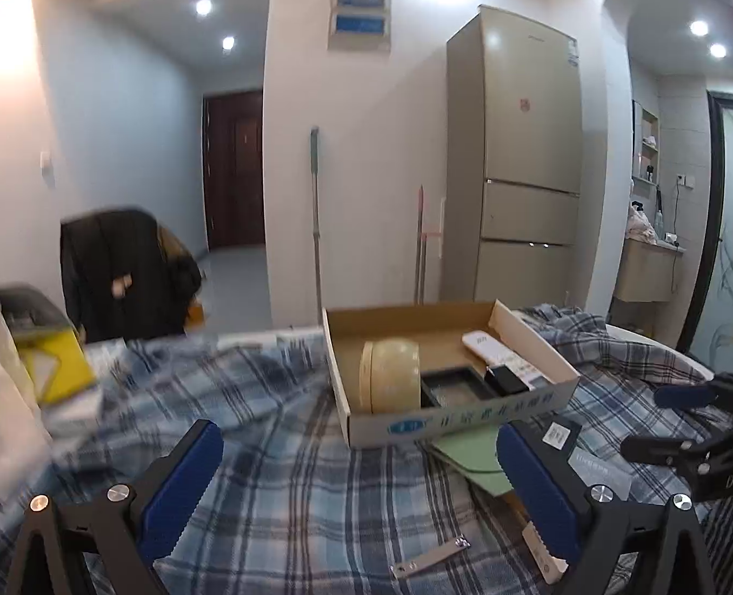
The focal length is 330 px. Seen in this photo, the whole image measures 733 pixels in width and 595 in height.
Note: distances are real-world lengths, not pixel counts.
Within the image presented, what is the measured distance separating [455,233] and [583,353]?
129.6 cm

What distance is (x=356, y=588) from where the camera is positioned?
0.13m

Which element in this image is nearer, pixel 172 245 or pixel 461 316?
pixel 461 316

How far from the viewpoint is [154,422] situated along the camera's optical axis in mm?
213

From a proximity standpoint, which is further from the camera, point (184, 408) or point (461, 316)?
point (461, 316)

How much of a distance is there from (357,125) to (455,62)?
61.6 cm

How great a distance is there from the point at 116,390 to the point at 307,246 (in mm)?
1483

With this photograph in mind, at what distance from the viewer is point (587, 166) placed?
4.718 feet

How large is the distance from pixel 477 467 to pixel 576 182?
152.1 centimetres

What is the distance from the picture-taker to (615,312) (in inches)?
83.64

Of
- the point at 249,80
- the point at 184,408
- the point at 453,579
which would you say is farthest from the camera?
the point at 249,80

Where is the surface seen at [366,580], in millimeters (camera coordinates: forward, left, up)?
(137, -1, -158)

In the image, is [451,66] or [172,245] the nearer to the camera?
[172,245]

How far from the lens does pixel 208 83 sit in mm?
3312

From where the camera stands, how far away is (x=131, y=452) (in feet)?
0.57

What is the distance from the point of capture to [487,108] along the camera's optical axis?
3.628ft

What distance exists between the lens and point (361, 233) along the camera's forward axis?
171.1 cm

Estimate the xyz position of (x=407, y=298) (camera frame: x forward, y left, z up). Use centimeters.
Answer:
(186.4, -22.9, -0.5)

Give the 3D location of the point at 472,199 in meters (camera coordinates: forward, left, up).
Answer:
(1.357, -0.461, 0.434)

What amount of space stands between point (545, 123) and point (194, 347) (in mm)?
1484

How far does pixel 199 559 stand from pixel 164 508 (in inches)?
5.69

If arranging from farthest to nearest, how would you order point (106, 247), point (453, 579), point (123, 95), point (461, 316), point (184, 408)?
point (123, 95) → point (106, 247) → point (461, 316) → point (184, 408) → point (453, 579)

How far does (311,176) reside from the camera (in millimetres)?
1583
